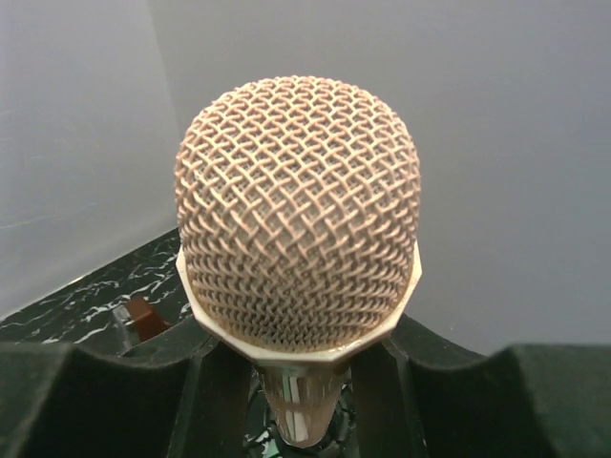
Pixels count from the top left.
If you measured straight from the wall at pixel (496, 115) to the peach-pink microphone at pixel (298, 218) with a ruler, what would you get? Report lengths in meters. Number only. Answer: 0.338
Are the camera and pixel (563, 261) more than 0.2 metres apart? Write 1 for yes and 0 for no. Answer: 1
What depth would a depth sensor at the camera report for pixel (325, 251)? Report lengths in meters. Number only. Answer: 0.061
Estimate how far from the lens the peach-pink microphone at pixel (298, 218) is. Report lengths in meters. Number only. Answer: 0.061
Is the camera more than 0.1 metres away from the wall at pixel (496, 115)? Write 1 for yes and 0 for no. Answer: 1
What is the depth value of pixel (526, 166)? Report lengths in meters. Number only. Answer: 0.335
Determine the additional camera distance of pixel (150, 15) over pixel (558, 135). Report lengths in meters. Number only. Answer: 0.359
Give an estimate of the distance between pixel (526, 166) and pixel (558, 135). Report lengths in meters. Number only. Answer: 0.036
